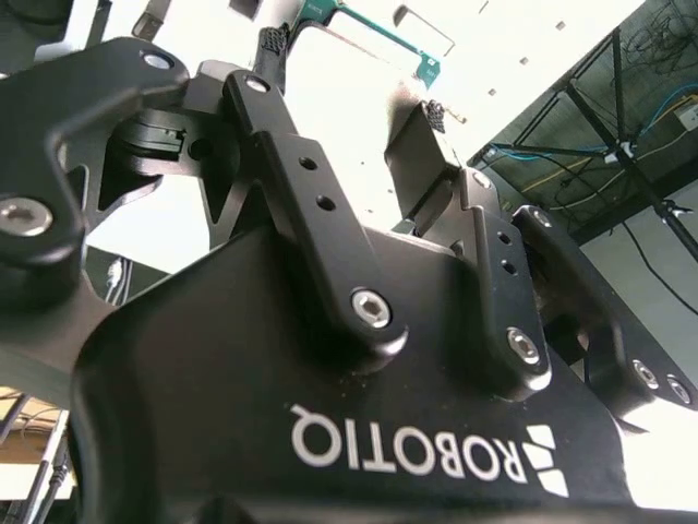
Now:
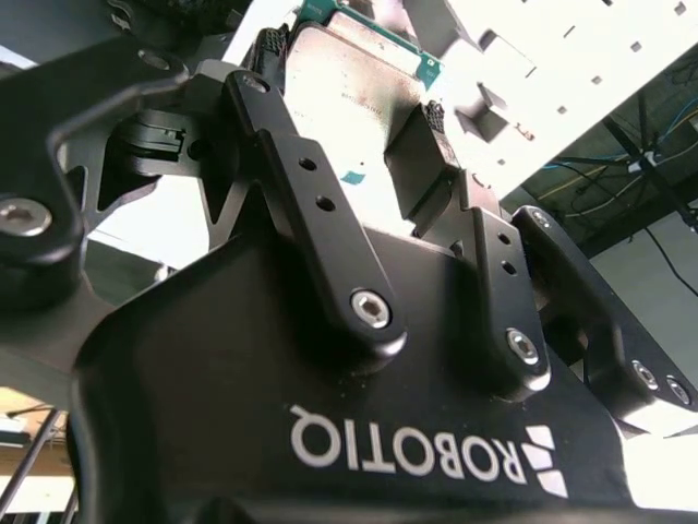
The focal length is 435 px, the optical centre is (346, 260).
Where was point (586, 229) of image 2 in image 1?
[568, 222]
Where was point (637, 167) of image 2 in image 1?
[613, 158]
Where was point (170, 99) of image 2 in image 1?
on the gripper
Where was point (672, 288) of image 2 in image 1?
[648, 282]
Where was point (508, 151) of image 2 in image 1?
hidden
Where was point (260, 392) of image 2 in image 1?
on the gripper
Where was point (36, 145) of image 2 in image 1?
on the gripper
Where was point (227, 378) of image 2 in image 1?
on the gripper
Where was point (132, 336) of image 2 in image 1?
on the gripper
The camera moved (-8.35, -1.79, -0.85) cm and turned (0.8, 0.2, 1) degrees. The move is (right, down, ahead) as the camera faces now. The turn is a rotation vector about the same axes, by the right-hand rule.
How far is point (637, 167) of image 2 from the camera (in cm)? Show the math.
In image 1: (613, 158)
Lens distortion: small
Without the rotation = (613, 158) rotated by (-0.8, -0.2, -1) degrees = (608, 160)
Disparity in x = 608 - 637 = -29 px
Pixels from centre = 608 - 346 = 262 px
Depth = (focal length * move right - pixels from centre * move ahead) / disparity = (435 * (-8.35) - 262 * (-0.85)) / (-29) = (-3632.25 - (-222.7)) / (-29) = -3409.55 / (-29) = 117.6 cm
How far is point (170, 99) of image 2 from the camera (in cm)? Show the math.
In image 1: it moves with the camera, so can't triangulate
Depth by eye ~ 10.4 cm
